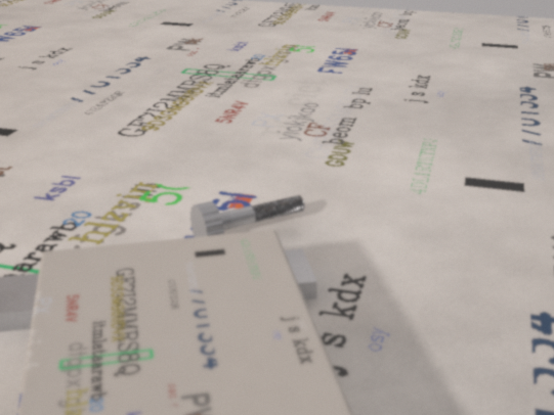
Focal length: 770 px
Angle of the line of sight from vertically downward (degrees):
64
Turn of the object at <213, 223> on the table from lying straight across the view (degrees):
28
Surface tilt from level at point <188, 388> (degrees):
0
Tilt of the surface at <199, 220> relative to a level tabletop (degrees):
88
